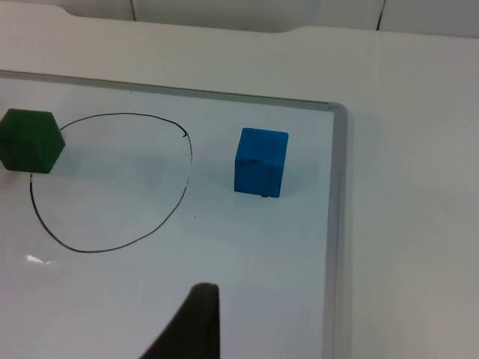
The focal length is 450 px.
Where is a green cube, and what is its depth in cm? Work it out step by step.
Position in the image: (32, 143)
Endpoints: (29, 171), (34, 110)
Size in the image = sqrt((34 - 29)**2 + (171 - 110)**2) = 61 px
Real size ~ 6.7 cm
Distance from the camera = focal length * real size / size in the image = 450 * 6.7 / 61 = 49.4 cm
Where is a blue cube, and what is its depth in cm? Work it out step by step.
Position in the image: (260, 158)
Endpoints: (255, 194), (264, 130)
Size in the image = sqrt((264 - 255)**2 + (194 - 130)**2) = 65 px
Real size ~ 6.9 cm
Distance from the camera = focal length * real size / size in the image = 450 * 6.9 / 65 = 47.8 cm
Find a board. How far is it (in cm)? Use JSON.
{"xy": [129, 176], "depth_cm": 51.3}
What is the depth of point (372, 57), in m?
0.68
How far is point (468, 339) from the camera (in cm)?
39.2
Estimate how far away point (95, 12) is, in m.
0.78
